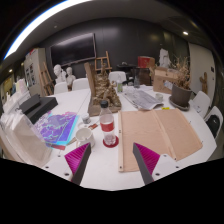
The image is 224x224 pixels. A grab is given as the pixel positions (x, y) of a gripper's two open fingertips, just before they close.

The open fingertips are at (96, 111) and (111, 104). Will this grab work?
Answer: Yes

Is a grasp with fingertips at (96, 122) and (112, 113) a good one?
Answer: No

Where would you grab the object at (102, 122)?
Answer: [[98, 113], [112, 105]]

